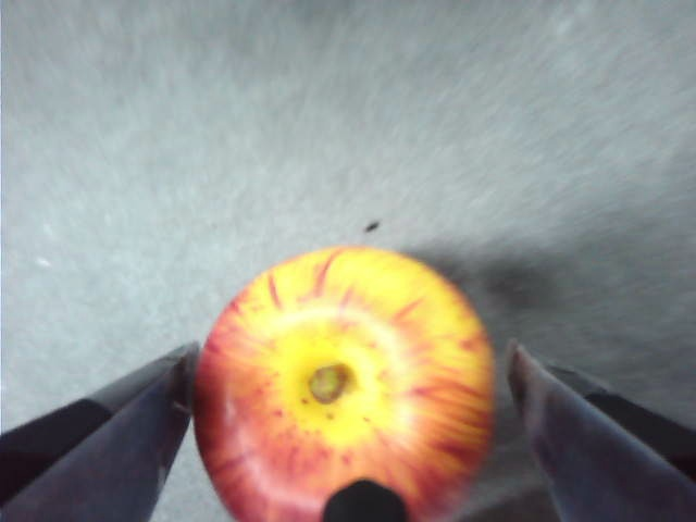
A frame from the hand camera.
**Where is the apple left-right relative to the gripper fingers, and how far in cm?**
left 0.3 cm

